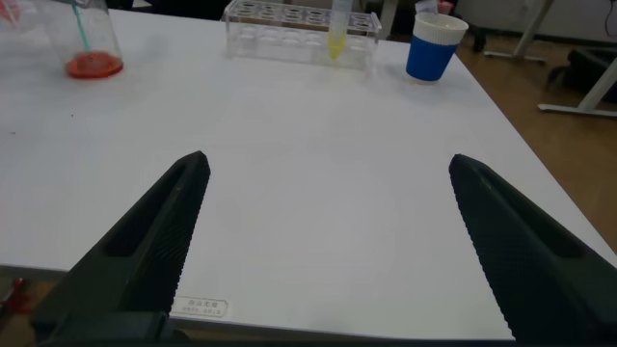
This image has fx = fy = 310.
Using depth, how far is the spot at pixel (126, 91) from the table seen at (318, 145)? Answer in meters. Leave out the unit.
0.268

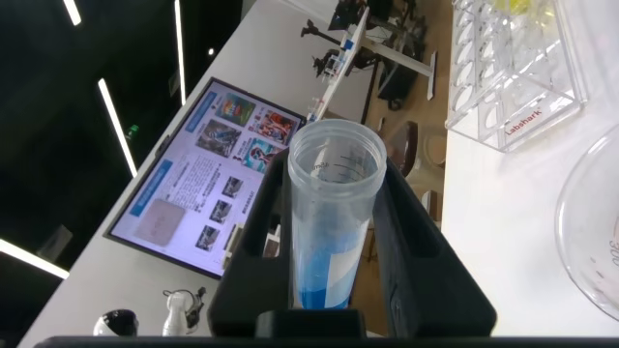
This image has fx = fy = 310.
Using depth, how far is the spot at pixel (241, 94) from the spot at pixel (65, 57)? Answer in meters. Leave out the unit.
1.760

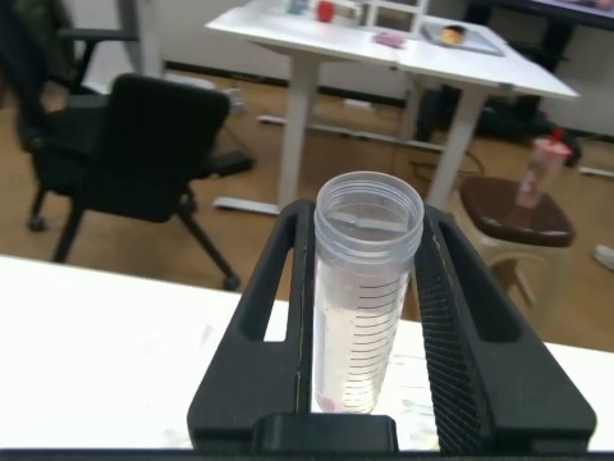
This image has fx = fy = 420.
Using depth, how far is the spot at pixel (202, 94) from the spot at pixel (498, 58)? Answer in meters. Leave out the unit.
1.186

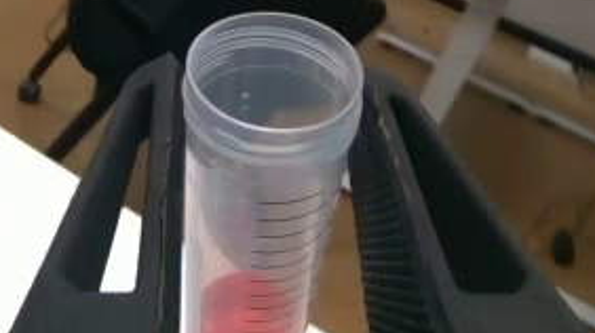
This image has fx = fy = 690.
Using depth, how far is the spot at pixel (444, 34) from the spot at pixel (564, 262)? Answer in meters. Leave out the unit.
1.272

